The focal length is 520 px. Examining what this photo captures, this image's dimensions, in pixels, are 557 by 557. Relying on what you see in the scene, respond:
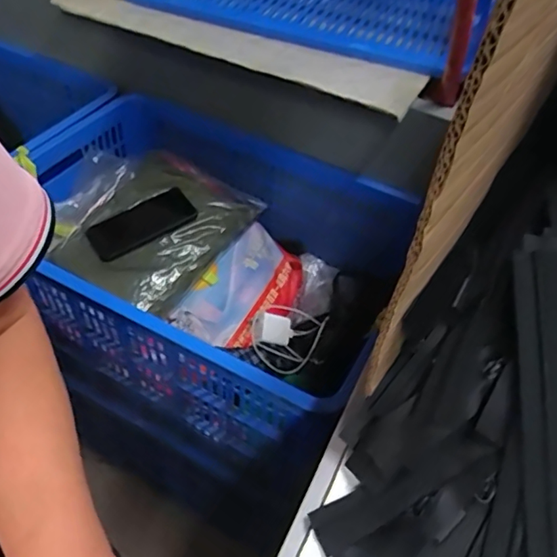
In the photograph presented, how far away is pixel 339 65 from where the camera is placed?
2.439 feet

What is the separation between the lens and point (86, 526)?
31.5 cm

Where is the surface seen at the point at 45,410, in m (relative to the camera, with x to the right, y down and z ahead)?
(-0.154, 0.088, 0.348)

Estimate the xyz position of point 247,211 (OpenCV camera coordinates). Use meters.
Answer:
(-0.054, -0.116, 0.903)

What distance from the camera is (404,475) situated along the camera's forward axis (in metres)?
0.336

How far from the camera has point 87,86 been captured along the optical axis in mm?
984

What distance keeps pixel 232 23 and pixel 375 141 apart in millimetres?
325

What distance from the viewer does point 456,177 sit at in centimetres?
24.9

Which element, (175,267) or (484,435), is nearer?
(484,435)

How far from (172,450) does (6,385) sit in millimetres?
546

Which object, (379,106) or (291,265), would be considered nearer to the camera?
(379,106)

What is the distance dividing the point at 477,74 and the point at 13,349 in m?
0.325

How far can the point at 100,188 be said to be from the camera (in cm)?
89.1

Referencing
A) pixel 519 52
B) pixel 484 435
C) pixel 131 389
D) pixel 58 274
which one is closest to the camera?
pixel 519 52

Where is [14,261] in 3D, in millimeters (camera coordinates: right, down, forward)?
(-160, -11, 319)

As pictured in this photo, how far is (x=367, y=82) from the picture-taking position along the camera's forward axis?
0.739m

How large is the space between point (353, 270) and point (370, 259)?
0.040 metres

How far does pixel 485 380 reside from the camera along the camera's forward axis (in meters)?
0.334

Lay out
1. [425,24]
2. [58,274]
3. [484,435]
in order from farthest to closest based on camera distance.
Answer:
1. [425,24]
2. [58,274]
3. [484,435]

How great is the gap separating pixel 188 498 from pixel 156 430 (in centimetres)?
22.7

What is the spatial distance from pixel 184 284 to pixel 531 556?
2.026 ft

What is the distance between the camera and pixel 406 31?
2.929 ft
